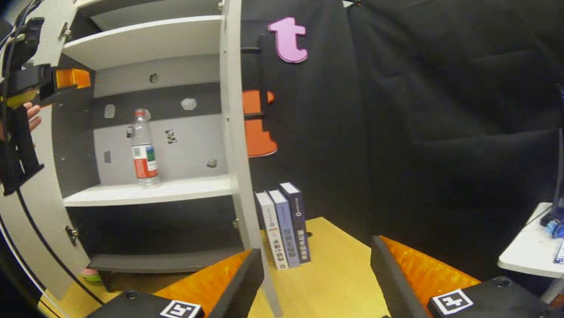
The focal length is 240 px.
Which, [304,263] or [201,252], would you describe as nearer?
[201,252]

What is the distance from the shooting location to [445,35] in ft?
2.153

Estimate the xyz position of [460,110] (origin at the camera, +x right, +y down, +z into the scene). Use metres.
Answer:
(0.717, -0.216, 0.715)

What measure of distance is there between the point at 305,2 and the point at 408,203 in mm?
1339

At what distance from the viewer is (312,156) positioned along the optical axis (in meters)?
1.098

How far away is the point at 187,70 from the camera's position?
2.366 feet

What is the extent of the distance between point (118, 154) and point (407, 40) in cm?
133.5

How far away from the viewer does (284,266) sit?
0.783 meters

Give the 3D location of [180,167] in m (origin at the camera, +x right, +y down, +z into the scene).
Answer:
(-0.357, 0.035, 0.763)

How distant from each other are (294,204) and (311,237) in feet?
1.225

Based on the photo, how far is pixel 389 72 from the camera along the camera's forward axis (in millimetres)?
1001

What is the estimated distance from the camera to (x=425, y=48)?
2.507 ft

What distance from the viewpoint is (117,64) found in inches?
24.23

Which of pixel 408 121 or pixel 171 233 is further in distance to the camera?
pixel 408 121

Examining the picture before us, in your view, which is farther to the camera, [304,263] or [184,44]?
[304,263]

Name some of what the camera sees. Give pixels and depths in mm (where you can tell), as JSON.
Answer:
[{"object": "shelf", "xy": [153, 192], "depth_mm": 539}, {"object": "white side table", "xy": [529, 252]}, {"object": "bottle", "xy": [144, 145], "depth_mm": 609}, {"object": "wooden table", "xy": [315, 311], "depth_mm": 512}]

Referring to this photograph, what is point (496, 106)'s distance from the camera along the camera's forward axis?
1.847ft

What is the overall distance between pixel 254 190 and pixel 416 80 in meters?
0.939
